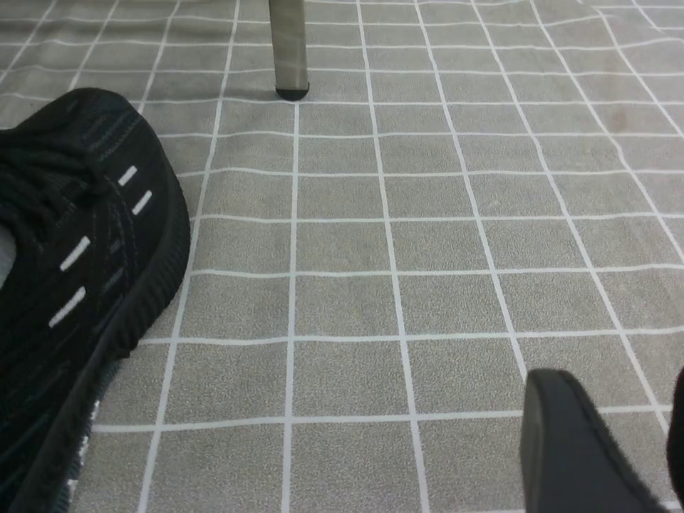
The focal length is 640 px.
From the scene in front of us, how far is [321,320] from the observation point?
315 millimetres

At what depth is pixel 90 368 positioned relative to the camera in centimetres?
26.5

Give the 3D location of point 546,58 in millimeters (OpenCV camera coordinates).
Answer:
(158, -154, 501)

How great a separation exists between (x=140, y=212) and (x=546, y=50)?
0.360 metres

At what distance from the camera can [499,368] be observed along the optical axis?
294mm

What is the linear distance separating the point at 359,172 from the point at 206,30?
0.236 m

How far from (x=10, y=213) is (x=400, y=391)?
172mm

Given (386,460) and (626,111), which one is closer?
(386,460)

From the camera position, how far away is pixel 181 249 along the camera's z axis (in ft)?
1.083

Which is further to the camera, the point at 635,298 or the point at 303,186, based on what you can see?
the point at 303,186

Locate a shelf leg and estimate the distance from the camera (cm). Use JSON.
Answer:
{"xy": [288, 49], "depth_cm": 44.0}

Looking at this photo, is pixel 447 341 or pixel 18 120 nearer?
pixel 447 341

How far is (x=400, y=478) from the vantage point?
0.834 feet

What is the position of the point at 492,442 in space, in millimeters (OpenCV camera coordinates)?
(63, 77, 265)

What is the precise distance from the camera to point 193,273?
0.339m

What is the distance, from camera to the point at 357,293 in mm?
328

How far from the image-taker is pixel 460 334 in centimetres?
30.8

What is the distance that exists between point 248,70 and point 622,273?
311 mm
